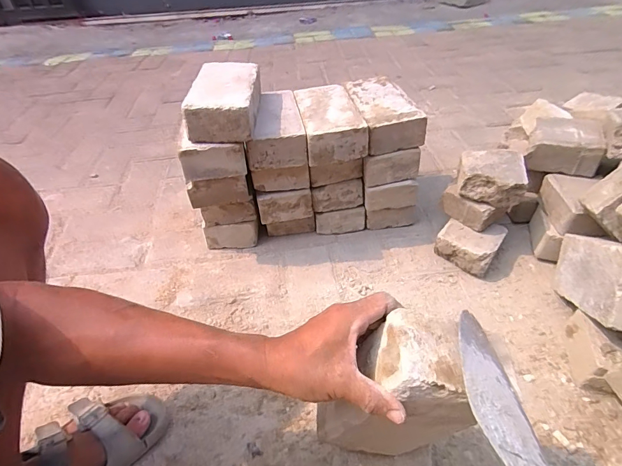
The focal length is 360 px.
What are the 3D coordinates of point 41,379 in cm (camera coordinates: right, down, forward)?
(-22.4, 12.2, 30.1)

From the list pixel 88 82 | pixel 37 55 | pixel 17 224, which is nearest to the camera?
pixel 17 224

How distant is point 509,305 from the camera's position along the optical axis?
0.64m

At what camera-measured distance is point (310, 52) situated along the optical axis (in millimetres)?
1559

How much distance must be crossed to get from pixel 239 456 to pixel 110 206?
2.202 ft

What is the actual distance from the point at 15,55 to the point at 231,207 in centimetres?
184.0

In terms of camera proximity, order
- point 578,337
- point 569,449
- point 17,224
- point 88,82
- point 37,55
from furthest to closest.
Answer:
point 37,55 > point 88,82 > point 578,337 > point 569,449 > point 17,224

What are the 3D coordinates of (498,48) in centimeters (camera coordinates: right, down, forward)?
(75.1, -74.3, 145.2)

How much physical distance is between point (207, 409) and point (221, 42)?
5.505 ft

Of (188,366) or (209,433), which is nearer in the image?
(188,366)

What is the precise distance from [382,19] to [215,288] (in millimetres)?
1800

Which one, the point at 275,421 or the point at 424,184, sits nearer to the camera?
the point at 275,421

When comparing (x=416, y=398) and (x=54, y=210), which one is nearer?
(x=416, y=398)

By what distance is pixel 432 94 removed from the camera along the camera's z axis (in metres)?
1.22

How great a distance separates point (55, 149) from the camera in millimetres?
1102

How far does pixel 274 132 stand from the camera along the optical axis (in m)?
0.61

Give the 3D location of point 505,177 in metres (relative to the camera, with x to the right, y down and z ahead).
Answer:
(0.331, -0.095, 0.616)

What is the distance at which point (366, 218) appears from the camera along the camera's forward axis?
752 mm

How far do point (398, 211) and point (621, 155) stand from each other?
0.37 metres

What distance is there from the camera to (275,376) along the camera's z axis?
0.29m

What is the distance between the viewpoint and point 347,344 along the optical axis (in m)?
0.29

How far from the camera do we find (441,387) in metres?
0.27
